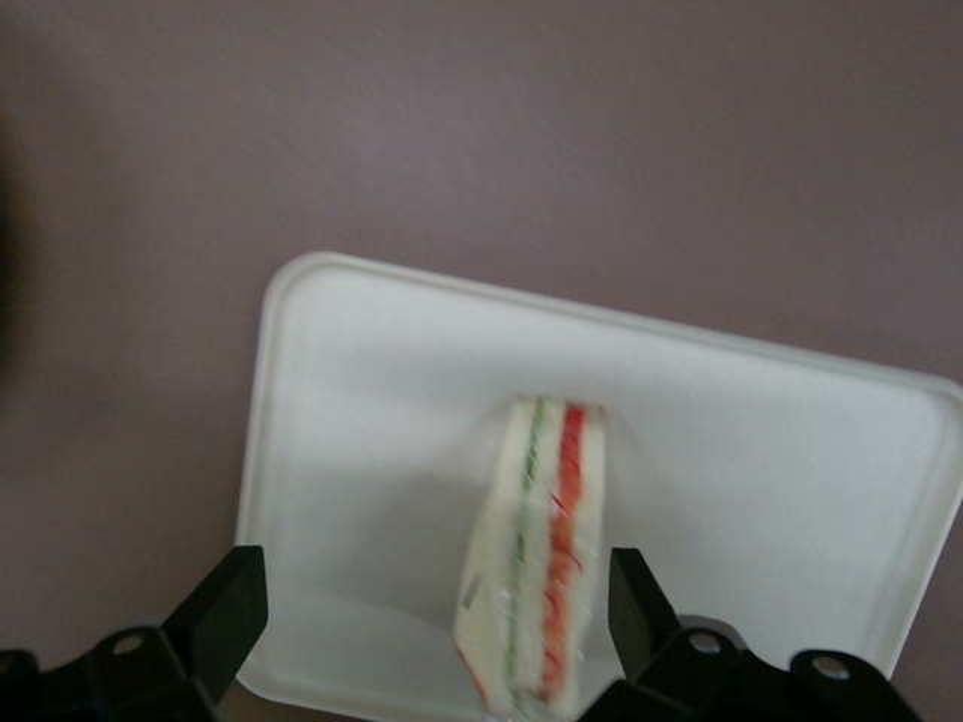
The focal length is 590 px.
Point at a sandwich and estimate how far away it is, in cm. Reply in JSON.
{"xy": [542, 564], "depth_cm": 27.4}
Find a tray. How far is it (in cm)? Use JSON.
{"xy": [361, 378], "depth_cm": 31.3}
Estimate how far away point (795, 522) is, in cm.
32.0
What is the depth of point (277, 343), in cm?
30.9
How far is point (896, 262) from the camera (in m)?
0.292
